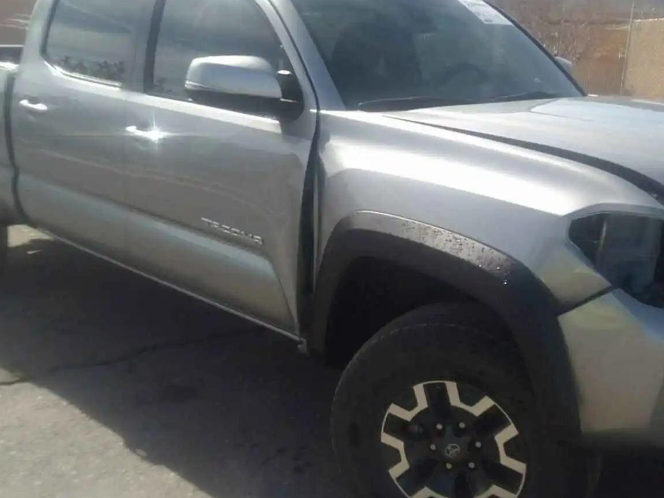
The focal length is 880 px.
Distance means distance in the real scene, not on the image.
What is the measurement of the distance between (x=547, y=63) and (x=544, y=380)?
227 cm

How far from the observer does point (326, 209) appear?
9.73 ft

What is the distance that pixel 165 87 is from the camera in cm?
377

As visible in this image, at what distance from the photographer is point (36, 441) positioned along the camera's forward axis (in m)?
3.59

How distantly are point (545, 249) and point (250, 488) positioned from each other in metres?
1.54

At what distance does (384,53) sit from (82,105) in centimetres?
148

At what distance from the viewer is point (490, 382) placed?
8.23ft

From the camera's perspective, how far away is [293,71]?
10.6 ft

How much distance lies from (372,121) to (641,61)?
2258cm

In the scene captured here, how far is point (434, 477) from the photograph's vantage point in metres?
2.76

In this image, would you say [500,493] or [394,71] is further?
[394,71]

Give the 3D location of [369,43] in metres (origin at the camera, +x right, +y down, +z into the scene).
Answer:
(0.15, -0.82, 3.51)

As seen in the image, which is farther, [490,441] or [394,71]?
[394,71]

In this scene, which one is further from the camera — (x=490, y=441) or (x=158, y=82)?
(x=158, y=82)

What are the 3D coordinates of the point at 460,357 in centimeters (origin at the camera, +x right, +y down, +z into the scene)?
(38, 32, 256)

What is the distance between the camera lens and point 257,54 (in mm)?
3480

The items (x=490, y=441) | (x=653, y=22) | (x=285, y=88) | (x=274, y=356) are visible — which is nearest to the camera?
(x=490, y=441)

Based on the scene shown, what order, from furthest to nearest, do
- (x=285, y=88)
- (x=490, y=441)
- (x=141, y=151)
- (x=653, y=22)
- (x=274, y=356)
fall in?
(x=653, y=22)
(x=274, y=356)
(x=141, y=151)
(x=285, y=88)
(x=490, y=441)

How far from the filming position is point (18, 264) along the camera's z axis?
589 cm

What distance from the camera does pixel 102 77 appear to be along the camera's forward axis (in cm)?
413

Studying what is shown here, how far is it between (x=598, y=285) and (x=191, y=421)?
2093 mm

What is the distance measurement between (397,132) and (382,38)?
0.87 metres

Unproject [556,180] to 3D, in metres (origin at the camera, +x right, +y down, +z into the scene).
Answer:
(0.62, -0.19, 2.41)
